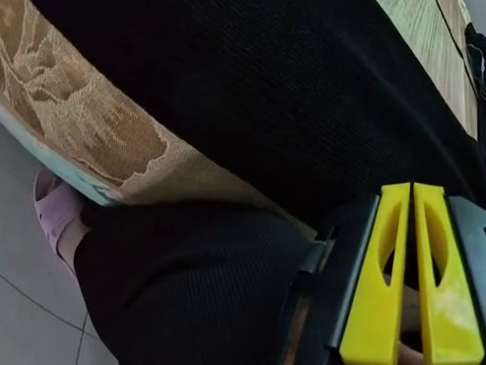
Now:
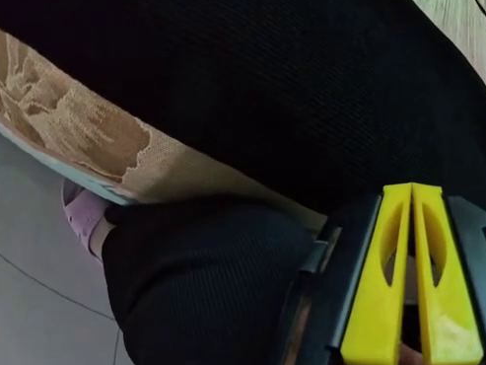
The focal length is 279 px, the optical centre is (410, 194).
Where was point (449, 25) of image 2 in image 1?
[431, 66]
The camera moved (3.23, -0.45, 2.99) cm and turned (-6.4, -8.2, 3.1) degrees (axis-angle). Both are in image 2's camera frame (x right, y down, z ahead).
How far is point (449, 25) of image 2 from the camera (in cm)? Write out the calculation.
Same point in image 1: (431, 66)
Lens distortion: too large to triangulate
Estimated depth ≈ 52.7 cm
